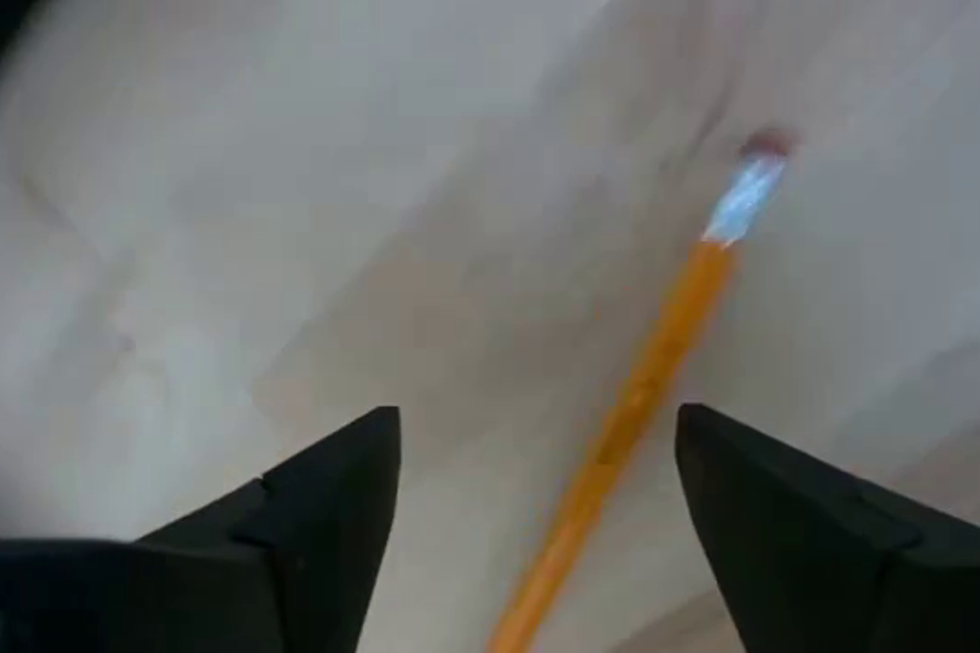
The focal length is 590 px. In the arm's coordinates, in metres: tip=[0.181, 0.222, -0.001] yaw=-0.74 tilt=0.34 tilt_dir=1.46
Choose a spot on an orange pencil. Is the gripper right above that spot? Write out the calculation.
Orange pencil: at (632, 409)
Where the gripper would land: (550, 419)
Gap right in the picture ≈ 0.016 m
Gap up in the picture ≈ 0.003 m
Picture right, in the arm's axes = (cos(yaw), sin(yaw)) = (cos(-0.74), sin(-0.74)) = (0.738, -0.674)
Picture up, in the arm's axes = (-sin(yaw), cos(yaw)) = (0.674, 0.738)
Move = gap right · picture right + gap up · picture up = 0.016 · (0.738, -0.674) + 0.003 · (0.674, 0.738) = (0.014, -0.009) m
Goal = tip + move = (0.181, 0.222) + (0.014, -0.009) = (0.195, 0.213) m
Length of the move = √(0.014² + (-0.009)²) = 0.017 m
Lined up (within 0.02 m)? 0.017 < 0.02, so yes
